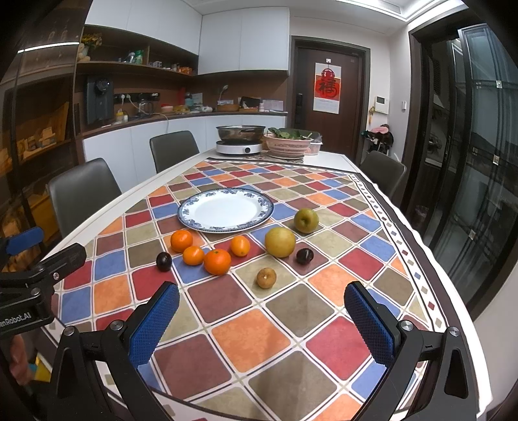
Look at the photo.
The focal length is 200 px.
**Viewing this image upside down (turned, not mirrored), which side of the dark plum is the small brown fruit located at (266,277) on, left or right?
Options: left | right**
left

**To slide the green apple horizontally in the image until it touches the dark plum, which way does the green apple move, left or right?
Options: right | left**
left

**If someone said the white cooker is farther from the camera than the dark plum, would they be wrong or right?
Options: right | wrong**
right

